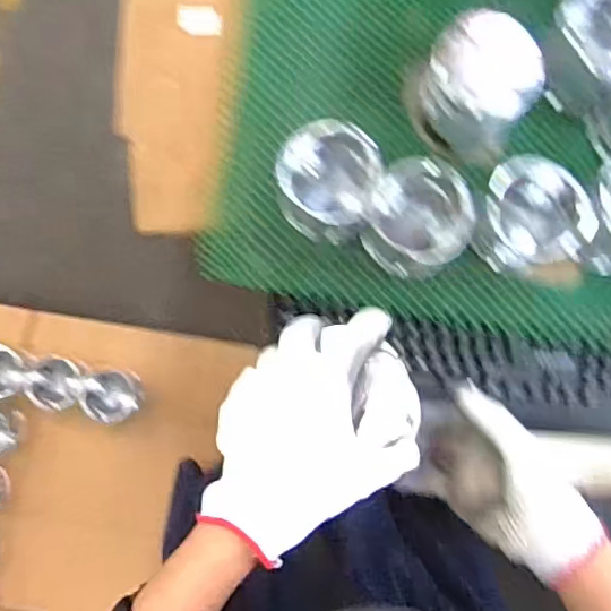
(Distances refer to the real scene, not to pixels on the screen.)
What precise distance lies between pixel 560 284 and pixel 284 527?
440mm

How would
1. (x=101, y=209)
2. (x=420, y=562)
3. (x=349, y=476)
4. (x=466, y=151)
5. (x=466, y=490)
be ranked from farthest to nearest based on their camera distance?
(x=101, y=209), (x=466, y=151), (x=420, y=562), (x=466, y=490), (x=349, y=476)

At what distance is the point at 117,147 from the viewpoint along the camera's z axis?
1.589 metres

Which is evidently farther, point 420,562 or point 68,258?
point 68,258

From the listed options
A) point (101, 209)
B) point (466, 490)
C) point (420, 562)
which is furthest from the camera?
point (101, 209)

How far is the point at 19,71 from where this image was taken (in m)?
1.608

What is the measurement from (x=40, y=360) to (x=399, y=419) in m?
0.916

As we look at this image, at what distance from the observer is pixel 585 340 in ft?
2.374

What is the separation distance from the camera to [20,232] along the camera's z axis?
1.583 m

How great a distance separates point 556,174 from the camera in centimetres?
60.5

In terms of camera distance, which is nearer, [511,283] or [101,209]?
[511,283]

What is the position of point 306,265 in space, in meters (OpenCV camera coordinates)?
(0.001, -0.043, 0.681)

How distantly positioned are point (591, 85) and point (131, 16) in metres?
1.240

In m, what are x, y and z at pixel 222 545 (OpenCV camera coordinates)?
(-0.049, 0.142, 0.378)

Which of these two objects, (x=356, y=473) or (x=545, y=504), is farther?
(x=545, y=504)

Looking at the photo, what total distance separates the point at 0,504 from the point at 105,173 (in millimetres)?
796

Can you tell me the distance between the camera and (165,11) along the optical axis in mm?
1560

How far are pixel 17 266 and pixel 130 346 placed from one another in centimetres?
55.1

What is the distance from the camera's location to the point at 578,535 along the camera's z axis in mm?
442

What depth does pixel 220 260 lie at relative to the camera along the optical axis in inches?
27.12

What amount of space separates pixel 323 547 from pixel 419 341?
0.284 meters

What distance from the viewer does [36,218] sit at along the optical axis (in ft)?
5.189

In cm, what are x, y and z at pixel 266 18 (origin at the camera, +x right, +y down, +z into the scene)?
(-4.4, -32.1, 71.6)
